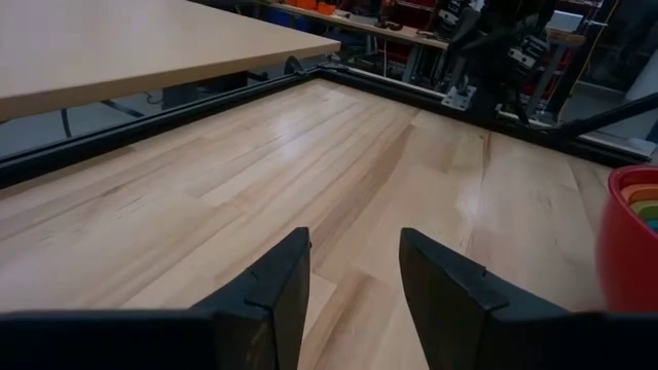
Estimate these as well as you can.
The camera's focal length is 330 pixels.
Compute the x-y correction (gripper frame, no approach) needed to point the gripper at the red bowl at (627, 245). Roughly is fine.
Go 18 cm to the right and 5 cm down.
